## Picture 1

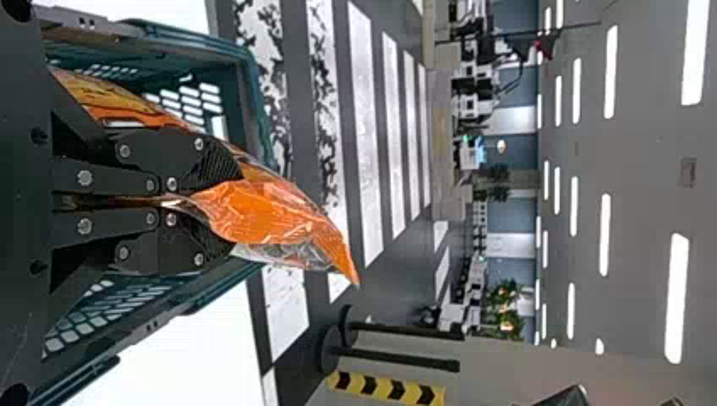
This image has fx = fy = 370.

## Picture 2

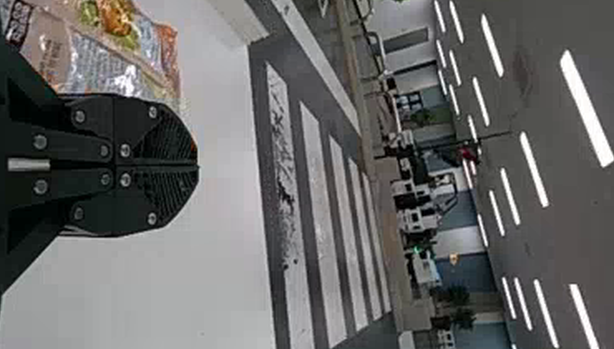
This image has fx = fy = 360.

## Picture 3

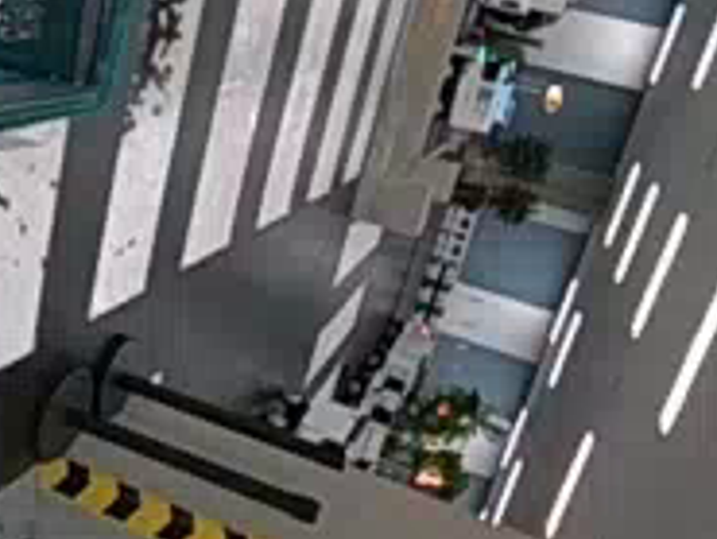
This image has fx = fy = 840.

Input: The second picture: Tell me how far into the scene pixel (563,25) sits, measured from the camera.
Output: roughly 3.73m
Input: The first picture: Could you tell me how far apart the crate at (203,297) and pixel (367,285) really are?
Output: roughly 3.16m
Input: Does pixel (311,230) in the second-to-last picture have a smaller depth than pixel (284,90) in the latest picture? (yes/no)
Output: yes
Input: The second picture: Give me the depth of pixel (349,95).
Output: roughly 6.69m
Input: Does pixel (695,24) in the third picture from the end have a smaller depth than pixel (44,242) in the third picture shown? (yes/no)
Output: no
